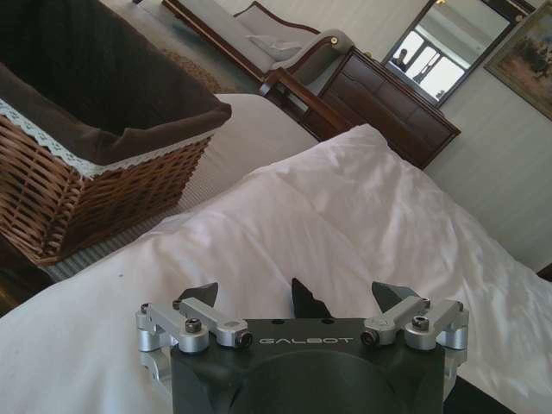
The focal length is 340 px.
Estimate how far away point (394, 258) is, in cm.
65.1
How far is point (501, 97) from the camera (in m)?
2.992
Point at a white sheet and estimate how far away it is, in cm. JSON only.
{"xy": [340, 216], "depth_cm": 60.9}
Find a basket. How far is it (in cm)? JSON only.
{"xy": [58, 210], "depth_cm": 36.6}
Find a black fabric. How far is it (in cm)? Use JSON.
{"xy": [131, 103], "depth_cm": 61.3}
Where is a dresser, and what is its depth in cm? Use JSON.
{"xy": [360, 90], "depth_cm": 293.3}
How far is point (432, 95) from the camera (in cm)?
314.0
